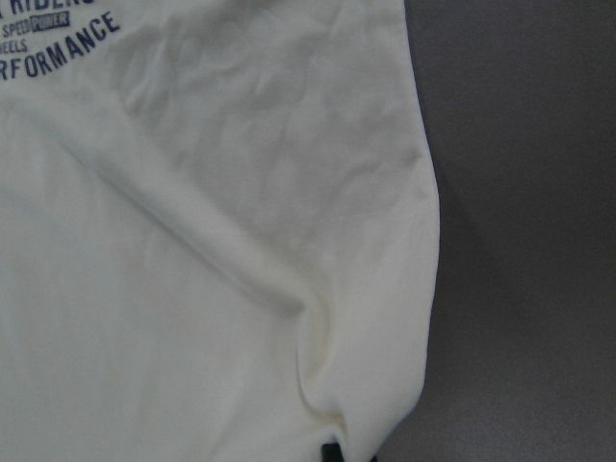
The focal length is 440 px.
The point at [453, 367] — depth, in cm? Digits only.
19.7
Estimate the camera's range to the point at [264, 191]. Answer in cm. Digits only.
20.0
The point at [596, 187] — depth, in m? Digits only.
0.183
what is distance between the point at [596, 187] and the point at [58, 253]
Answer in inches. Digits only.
9.6
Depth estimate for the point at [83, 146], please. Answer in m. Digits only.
0.208
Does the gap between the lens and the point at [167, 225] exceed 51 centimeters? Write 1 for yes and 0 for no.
0
